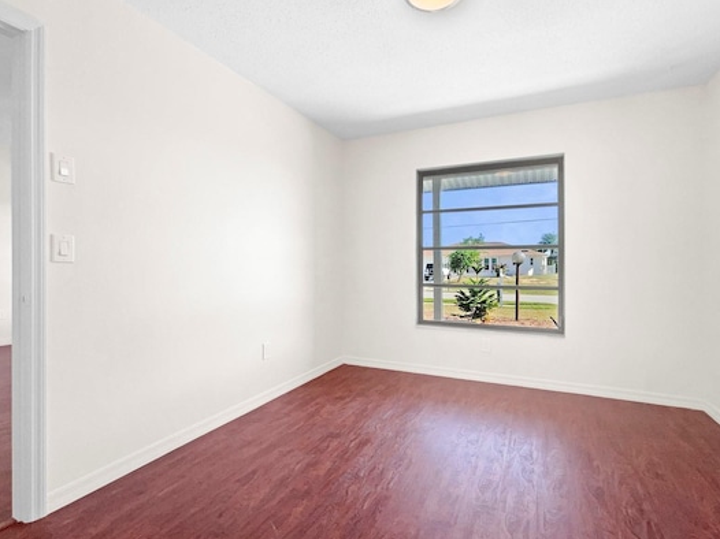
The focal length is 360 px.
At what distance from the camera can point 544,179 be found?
3.55 metres

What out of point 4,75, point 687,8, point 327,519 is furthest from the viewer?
point 4,75

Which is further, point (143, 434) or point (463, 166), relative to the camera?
point (463, 166)

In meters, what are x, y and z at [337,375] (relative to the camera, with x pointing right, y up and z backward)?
(-0.23, -1.12, -3.82)

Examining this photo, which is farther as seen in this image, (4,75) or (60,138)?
(4,75)

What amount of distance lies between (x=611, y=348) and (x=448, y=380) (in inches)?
57.8

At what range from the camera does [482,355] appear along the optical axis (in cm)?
361

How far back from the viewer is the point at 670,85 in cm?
290

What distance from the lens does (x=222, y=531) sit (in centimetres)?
155

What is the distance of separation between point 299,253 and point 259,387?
4.22ft

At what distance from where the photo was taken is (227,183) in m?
2.78

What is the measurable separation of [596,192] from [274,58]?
2852 mm

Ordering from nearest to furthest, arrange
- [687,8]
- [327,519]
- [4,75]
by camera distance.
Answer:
[327,519] < [687,8] < [4,75]

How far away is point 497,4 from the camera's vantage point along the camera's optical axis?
206 cm

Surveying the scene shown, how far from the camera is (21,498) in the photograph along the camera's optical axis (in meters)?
1.65

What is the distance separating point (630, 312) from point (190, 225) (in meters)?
3.55

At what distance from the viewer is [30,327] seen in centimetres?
167

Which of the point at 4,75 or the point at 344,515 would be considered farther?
the point at 4,75

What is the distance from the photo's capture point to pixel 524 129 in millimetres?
3451

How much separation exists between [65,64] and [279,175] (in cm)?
166

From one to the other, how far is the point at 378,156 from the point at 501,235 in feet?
5.28

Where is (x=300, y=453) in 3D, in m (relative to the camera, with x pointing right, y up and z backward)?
(-0.36, -1.13, -2.21)

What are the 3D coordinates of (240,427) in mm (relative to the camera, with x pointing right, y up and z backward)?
(-854, -1138, -2604)
